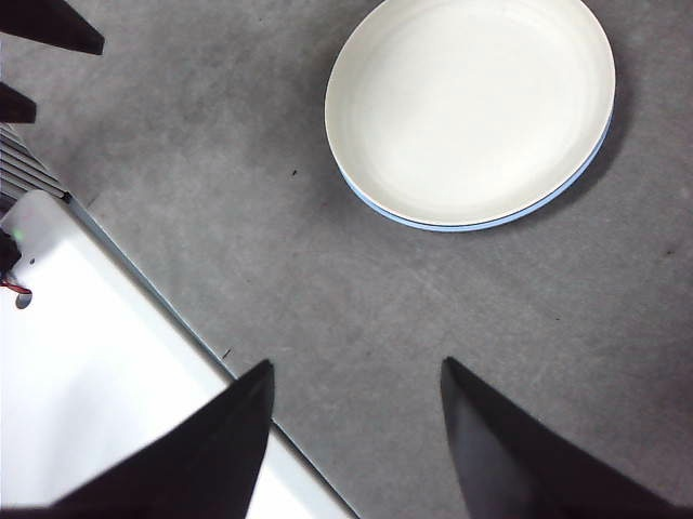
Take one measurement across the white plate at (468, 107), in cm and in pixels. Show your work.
Real size ≈ 19.9 cm
Opposite edges: (325, 115), (610, 115)
Size in the image = 610 - 325 = 285 px
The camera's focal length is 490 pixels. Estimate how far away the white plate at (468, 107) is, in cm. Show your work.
Depth = focal length * real size / size in the image = 490 * 19.9 / 285 = 34.2 cm
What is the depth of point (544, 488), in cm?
7.0
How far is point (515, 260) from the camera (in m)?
0.332
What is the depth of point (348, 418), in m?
0.334
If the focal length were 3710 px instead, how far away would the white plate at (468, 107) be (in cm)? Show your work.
Depth = focal length * real size / size in the image = 3710 * 19.9 / 285 = 259.0 cm
